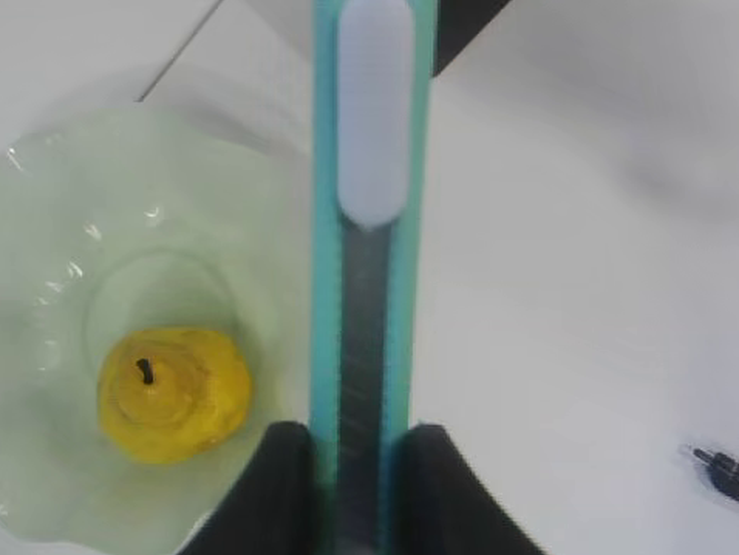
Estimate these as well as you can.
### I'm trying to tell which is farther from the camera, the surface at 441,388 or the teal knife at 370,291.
The surface at 441,388

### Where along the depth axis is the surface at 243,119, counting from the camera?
428 millimetres

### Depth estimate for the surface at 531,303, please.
390 millimetres

